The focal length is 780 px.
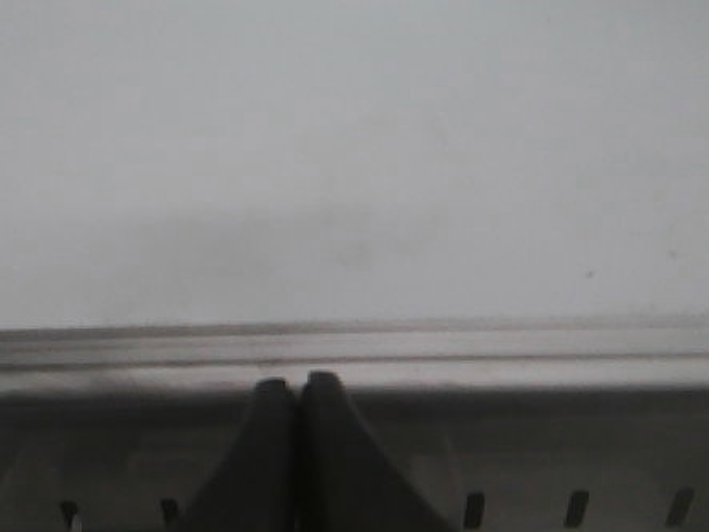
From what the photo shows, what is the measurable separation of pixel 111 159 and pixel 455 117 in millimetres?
95

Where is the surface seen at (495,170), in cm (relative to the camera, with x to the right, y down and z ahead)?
(3.7, -2.5, 21.1)

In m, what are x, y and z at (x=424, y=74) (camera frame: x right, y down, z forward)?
(0.019, -0.052, 0.214)

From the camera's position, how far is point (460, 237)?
209mm

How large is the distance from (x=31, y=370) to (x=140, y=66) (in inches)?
3.44

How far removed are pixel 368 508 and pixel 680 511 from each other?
0.28 metres

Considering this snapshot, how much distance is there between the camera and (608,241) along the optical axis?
0.686 feet

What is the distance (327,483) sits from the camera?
86 mm

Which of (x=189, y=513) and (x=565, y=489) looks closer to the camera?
(x=189, y=513)

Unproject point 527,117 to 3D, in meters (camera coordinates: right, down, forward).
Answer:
(0.046, -0.040, 0.213)

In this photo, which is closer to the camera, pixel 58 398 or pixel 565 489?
pixel 58 398

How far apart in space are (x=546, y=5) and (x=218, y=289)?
11.8 cm

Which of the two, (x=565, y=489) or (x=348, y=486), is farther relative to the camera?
(x=565, y=489)

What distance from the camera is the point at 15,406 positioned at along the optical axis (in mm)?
201

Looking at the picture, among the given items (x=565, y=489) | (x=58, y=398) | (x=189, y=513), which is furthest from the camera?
(x=565, y=489)

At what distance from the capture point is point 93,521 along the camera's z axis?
321mm

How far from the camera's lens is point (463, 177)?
211 mm

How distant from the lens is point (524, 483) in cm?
30.2

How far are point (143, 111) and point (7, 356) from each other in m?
0.07

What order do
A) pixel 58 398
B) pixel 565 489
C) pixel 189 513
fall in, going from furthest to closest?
pixel 565 489 > pixel 58 398 > pixel 189 513

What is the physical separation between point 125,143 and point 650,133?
0.463 feet

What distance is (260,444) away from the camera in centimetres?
9.2

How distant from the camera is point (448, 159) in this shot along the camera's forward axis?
0.21 metres
